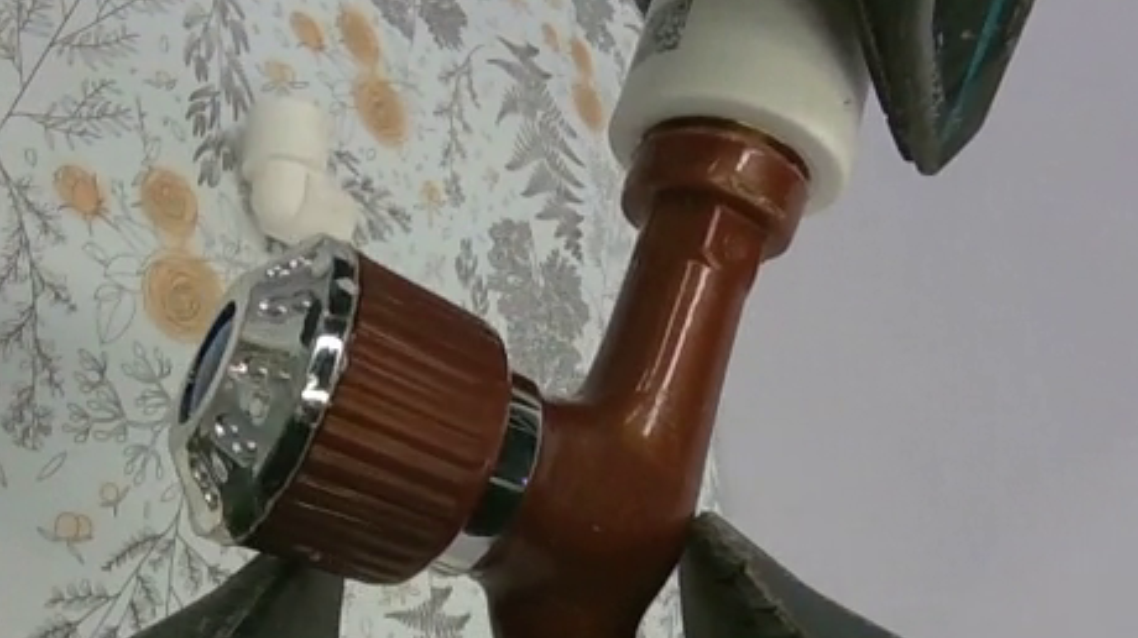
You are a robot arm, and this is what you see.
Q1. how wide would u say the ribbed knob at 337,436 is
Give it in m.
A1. 0.038m

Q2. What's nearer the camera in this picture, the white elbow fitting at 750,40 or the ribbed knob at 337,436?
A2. the ribbed knob

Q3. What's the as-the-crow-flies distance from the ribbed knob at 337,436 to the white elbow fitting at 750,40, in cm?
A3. 8.0cm

